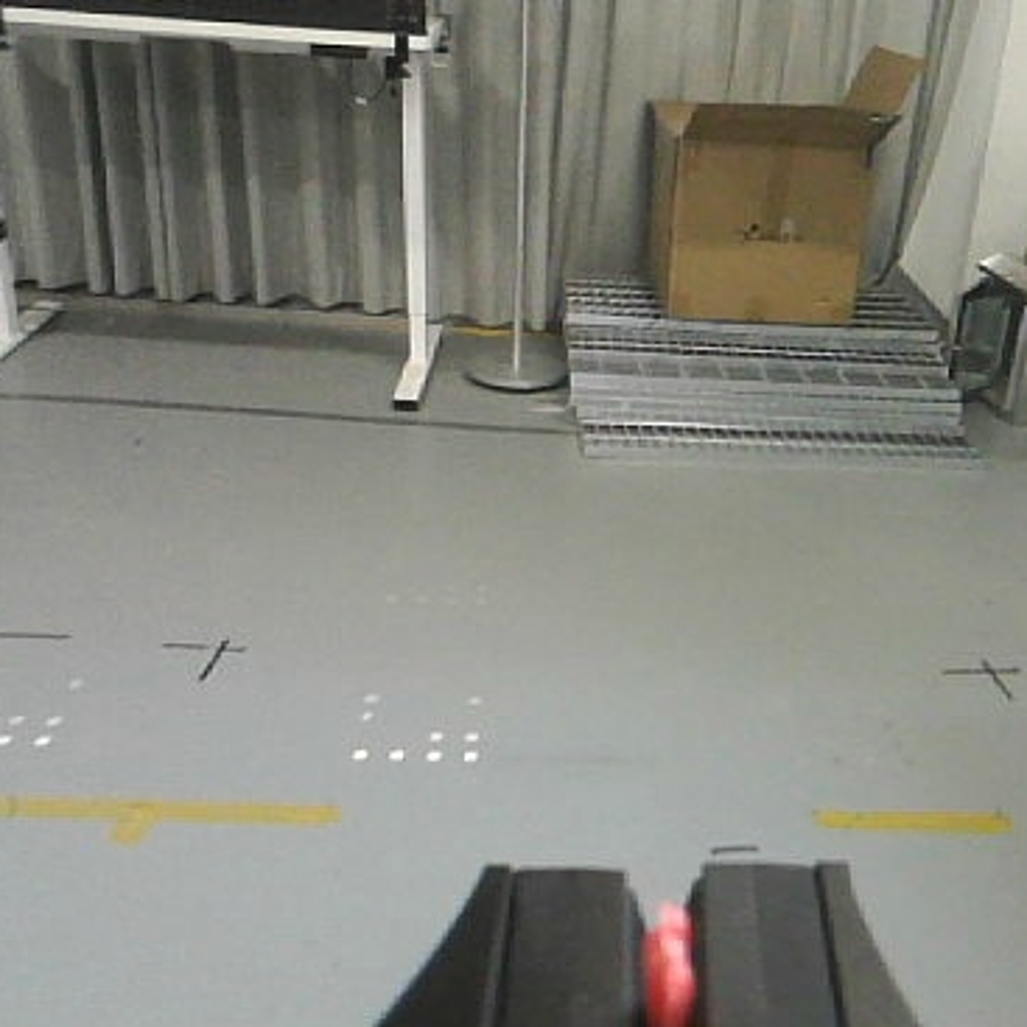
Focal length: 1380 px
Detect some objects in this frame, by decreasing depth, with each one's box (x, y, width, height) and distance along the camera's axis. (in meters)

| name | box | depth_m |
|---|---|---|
| metal grating step | [565, 277, 375, 67] | 3.581 |
| metal grating step | [565, 322, 381, 47] | 3.427 |
| metal grating step | [568, 353, 392, 53] | 3.340 |
| cardboard box | [649, 48, 272, 277] | 3.332 |
| metal grating step | [576, 395, 387, 39] | 3.264 |
| metal grating step | [582, 425, 400, 40] | 3.201 |

